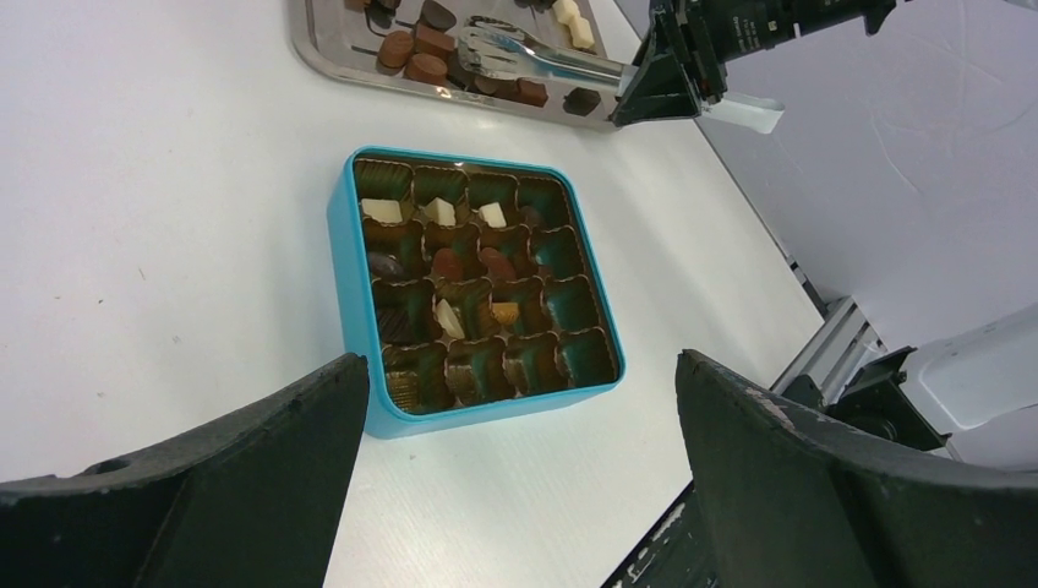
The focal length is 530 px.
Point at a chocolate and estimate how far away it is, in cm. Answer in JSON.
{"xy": [426, 67], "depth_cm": 46.0}
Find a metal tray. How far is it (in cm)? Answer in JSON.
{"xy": [340, 31], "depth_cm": 44.3}
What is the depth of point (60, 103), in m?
0.314
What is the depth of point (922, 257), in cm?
65.1
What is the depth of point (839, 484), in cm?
7.1
